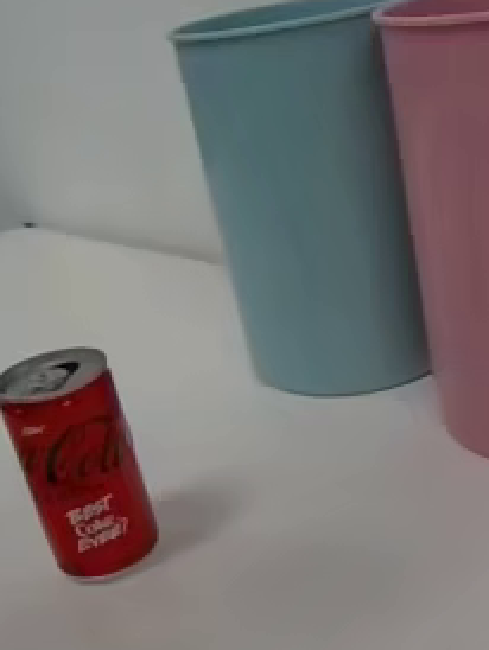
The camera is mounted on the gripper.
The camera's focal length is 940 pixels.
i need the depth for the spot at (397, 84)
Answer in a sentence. It's 43.9 cm away.
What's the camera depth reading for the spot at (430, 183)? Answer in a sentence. The depth is 44.2 cm.
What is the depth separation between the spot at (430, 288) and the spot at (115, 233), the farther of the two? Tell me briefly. Around 52.0 cm deeper.
